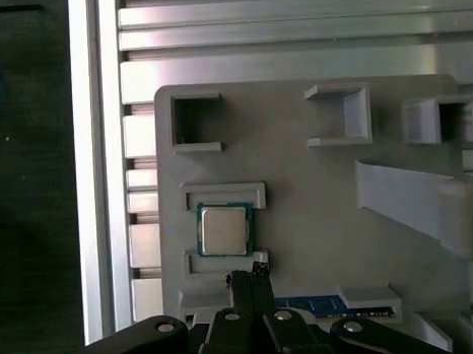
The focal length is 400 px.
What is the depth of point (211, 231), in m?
0.27
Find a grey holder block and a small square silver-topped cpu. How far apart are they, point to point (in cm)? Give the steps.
Grey holder block: pixel (436, 115), depth ≈ 24.8 cm
Small square silver-topped cpu: pixel (224, 226), depth ≈ 27.3 cm
Gap across the image ≈ 15.1 cm
Depth gap = 27.3 - 24.8 = 2.5 cm
Straight-line distance = √(gap across the image² + depth gap²) = √(15.1² + 2.5²) = 15.3 cm
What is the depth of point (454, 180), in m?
0.15
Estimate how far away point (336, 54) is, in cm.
29.6
